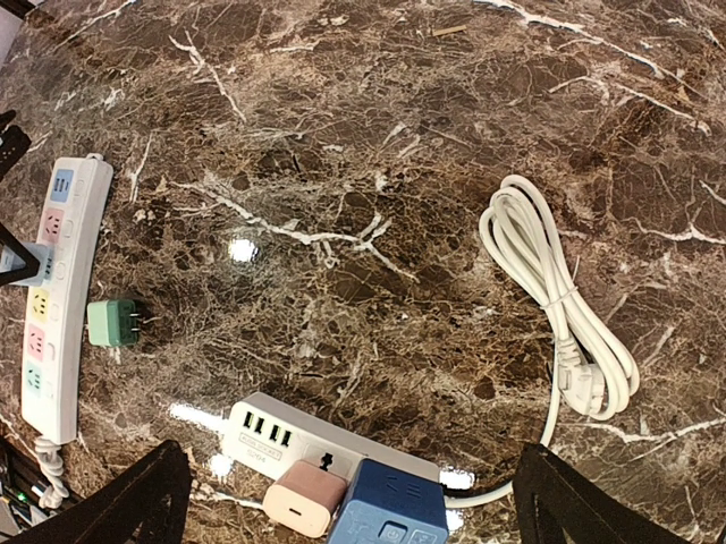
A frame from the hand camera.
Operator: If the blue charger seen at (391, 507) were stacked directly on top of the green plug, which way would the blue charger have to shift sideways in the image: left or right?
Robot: left
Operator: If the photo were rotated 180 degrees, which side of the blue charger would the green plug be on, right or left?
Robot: right
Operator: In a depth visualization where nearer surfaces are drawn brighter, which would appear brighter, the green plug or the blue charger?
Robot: the blue charger
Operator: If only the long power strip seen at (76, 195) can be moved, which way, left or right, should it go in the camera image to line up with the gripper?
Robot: right
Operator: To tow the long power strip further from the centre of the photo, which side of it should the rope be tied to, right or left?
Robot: left
